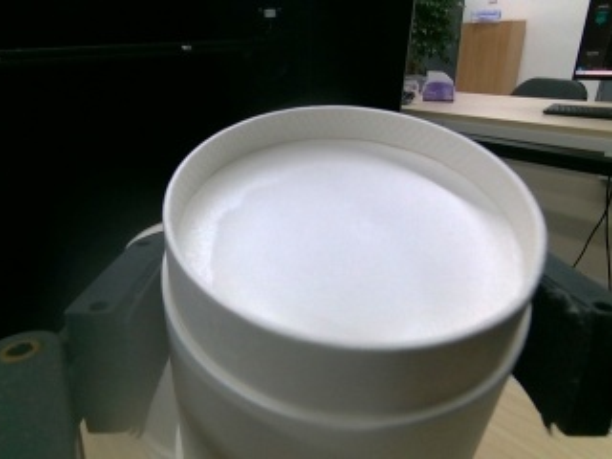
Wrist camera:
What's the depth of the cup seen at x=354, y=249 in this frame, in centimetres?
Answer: It's about 7.9cm away.
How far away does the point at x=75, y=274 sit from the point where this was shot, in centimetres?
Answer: 135.0cm from the camera.
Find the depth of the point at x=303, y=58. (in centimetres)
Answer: 146.6cm, roughly.
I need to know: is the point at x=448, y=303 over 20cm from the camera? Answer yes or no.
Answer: No.
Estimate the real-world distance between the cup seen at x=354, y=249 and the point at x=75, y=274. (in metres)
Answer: Somewhere around 1.497m.
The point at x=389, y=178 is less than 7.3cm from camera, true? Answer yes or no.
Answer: No.
